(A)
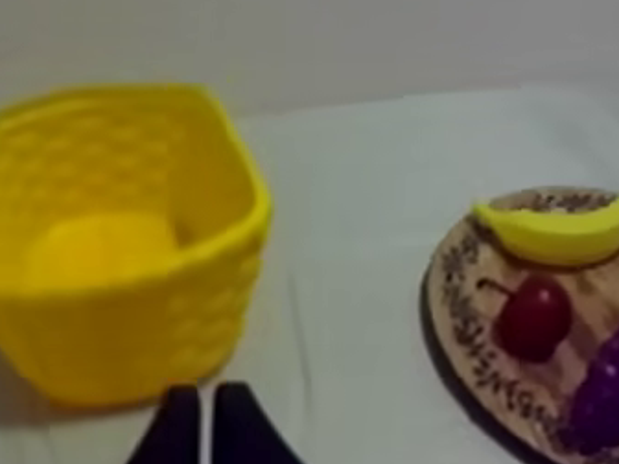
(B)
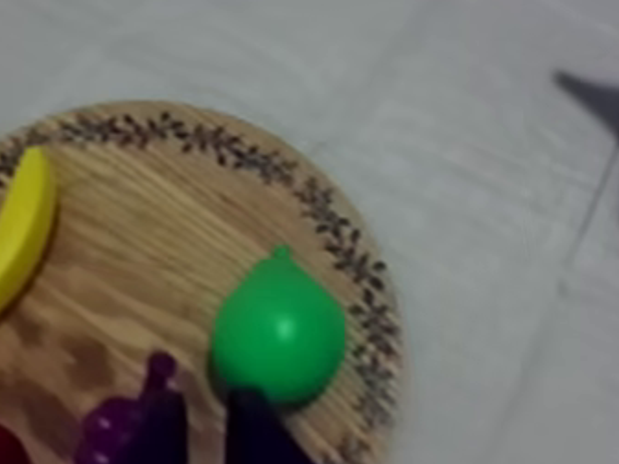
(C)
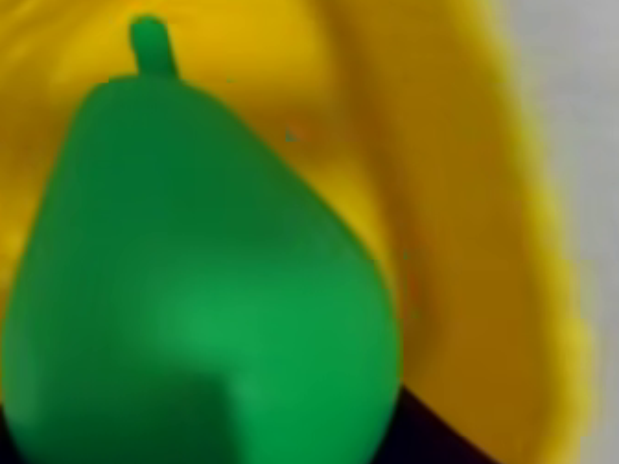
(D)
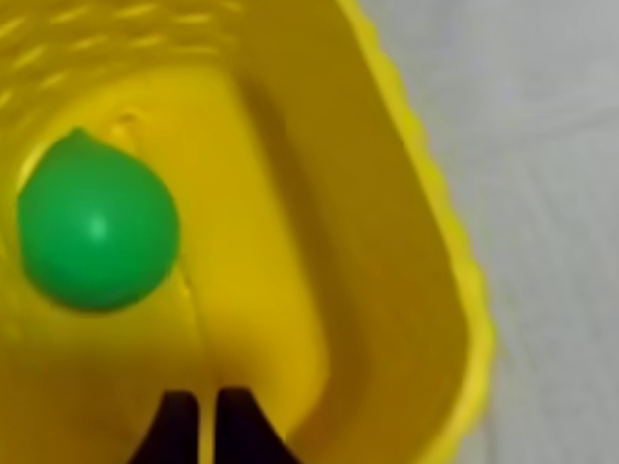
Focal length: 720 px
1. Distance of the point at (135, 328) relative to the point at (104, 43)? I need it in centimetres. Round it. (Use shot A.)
37
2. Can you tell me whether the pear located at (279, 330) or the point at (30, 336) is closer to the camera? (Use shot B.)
pear located at (279, 330)
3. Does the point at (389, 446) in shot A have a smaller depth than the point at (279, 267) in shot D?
no
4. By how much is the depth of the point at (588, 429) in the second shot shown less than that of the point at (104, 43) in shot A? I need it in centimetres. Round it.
25
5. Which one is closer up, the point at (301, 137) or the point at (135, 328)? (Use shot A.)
point at (135, 328)
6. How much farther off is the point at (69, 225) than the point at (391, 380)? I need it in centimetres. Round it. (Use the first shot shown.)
11
